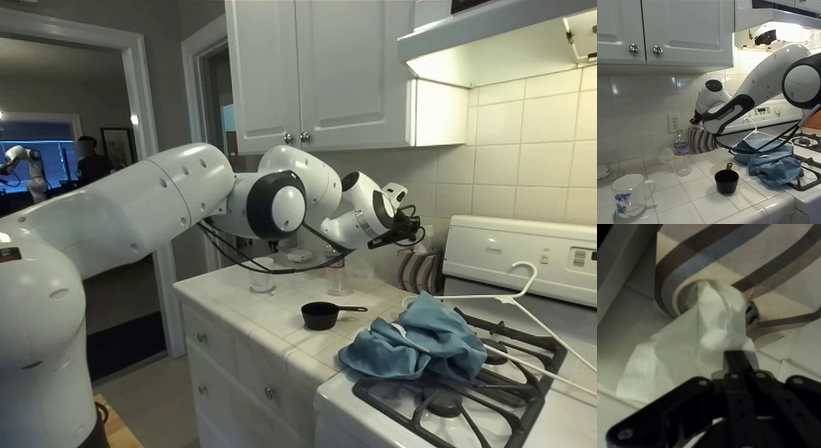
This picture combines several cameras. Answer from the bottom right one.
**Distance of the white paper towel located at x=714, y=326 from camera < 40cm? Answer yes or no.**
yes

